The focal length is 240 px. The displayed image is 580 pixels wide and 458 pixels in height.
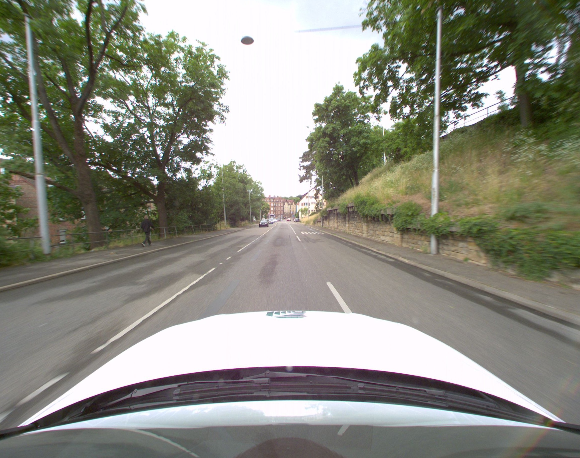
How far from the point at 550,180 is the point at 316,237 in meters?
13.7

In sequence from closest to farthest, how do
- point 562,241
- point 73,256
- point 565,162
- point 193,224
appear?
1. point 562,241
2. point 565,162
3. point 73,256
4. point 193,224

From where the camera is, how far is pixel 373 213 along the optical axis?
593 inches

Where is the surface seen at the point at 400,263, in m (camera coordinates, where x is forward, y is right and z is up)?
(8.53, 3.81, -1.15)

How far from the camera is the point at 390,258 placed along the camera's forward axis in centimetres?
952

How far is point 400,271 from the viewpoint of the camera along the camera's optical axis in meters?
7.16

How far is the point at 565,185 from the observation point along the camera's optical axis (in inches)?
231

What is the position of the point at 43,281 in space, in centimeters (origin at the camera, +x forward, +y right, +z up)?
(642, -669, -139)

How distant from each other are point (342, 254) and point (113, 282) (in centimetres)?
788

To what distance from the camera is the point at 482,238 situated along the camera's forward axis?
699 centimetres

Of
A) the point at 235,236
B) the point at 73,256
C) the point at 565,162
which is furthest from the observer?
the point at 235,236

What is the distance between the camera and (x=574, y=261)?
496cm

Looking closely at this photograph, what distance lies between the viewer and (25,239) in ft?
27.7

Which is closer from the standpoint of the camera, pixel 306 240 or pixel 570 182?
pixel 570 182

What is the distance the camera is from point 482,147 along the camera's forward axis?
13039 millimetres

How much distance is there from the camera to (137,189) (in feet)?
72.5

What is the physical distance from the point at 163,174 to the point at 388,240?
15.5 m

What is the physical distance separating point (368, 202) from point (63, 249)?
16168 mm

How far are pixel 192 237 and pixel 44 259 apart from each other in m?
11.1

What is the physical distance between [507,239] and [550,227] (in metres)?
0.88

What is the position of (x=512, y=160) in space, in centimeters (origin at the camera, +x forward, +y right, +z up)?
(1020, 916, 279)

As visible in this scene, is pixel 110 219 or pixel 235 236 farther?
pixel 235 236
